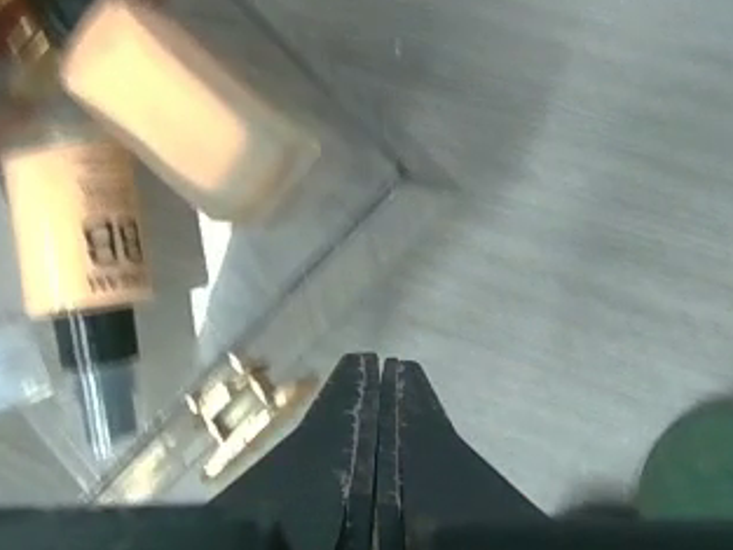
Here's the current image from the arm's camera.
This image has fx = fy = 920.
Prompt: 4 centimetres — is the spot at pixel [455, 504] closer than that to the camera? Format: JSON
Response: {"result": false}

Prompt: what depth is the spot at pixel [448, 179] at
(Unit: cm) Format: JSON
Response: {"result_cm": 33.4}

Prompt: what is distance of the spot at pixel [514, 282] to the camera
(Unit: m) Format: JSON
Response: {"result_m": 0.326}

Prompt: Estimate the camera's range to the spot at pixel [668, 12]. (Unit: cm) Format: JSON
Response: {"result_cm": 30.7}

